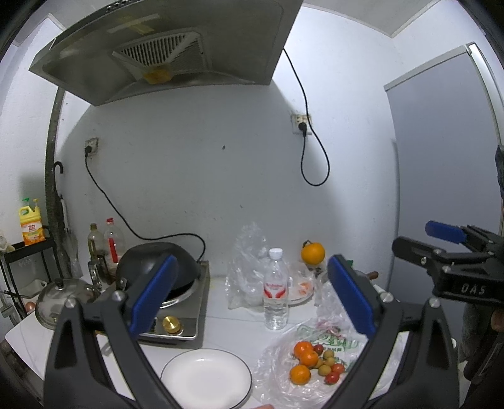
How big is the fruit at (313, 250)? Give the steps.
True size: about 8.6 cm
Edges: (310, 264), (315, 242)
Size in the image = sqrt((315 - 310)^2 + (264 - 242)^2) = 23 px
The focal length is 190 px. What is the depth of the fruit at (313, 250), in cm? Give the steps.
Distance = focal length * true size / size in the image = 190 * 8.6 / 23 = 71.0 cm
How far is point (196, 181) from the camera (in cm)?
75.0
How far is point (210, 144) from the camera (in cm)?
74.3
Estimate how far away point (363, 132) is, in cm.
79.3
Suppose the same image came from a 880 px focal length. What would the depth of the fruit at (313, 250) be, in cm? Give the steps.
Distance = focal length * true size / size in the image = 880 * 8.6 / 23 = 329.0 cm
